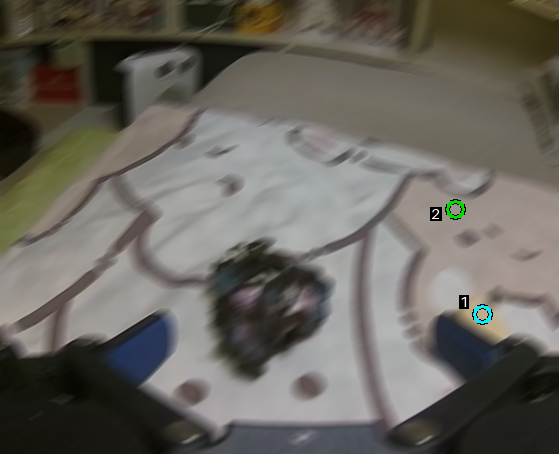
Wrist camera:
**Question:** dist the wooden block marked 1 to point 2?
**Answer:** Approx. 18.7 centimeters

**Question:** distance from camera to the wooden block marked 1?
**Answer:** Approx. 30.1 centimeters

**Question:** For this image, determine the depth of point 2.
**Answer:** Approx. 45.4 centimeters

